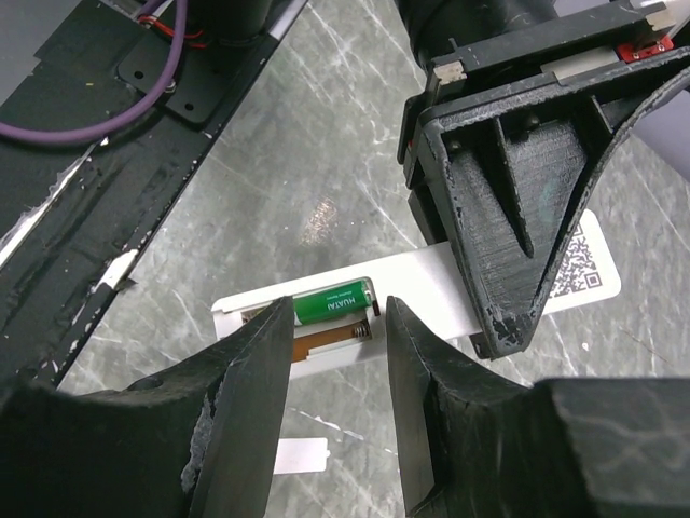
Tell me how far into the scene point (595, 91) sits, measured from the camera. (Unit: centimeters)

About 14.6 cm.

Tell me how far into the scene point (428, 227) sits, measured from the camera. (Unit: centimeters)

About 18.4 cm.

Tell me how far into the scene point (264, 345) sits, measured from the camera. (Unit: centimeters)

About 10.6 cm.

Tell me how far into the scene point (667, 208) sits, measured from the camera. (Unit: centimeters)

About 58.7 cm.

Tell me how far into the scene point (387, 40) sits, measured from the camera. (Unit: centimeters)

About 42.9 cm.

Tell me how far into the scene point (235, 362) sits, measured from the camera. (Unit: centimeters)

About 9.0 cm.

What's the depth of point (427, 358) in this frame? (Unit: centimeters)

Approximately 9.1 cm.

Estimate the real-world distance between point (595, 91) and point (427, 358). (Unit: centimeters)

It's about 11.8 cm.

